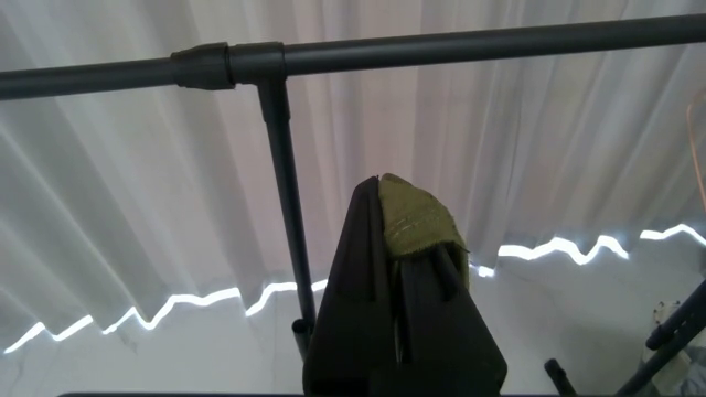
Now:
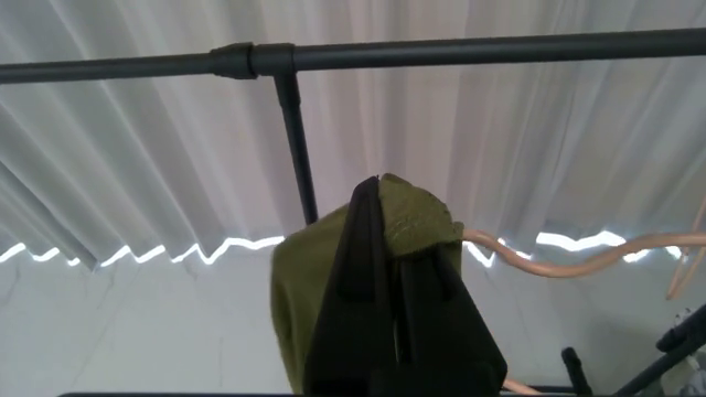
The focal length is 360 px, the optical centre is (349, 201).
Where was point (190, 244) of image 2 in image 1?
[125, 309]
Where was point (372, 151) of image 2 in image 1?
[330, 181]
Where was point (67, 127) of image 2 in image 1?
out of view
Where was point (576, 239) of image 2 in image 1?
[532, 248]
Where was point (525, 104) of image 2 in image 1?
[478, 121]
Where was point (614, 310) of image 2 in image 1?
[581, 313]
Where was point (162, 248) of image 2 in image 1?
[89, 319]
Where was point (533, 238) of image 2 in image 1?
[495, 252]
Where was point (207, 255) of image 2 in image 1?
[148, 319]
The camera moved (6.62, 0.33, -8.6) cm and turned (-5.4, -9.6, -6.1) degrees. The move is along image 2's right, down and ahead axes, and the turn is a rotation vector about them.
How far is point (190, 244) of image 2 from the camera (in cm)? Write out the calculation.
Same point in image 1: (125, 309)
Lens distortion: small
With the camera's turn undone = (125, 309) rotated by (5.4, 9.6, 6.1) degrees = (198, 247)
Shift in x = 198 - 190 = 8 px, too small to triangulate
Estimated depth ≈ 156.1 cm
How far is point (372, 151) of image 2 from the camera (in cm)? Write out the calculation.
Same point in image 1: (330, 181)
Lens distortion: small
With the camera's turn undone = (330, 181) rotated by (5.4, 9.6, 6.1) degrees = (395, 148)
Shift in x = 395 - 372 = 23 px
Pixels from centre = 395 - 349 = 46 px
Depth = (focal length · move right - pixels from centre · move ahead) / shift = (360 · 6.62 - 46 · (-8.6)) / 23 = (2383.2 - (-395.6)) / 23 = 2778.8 / 23 = 120.8 cm
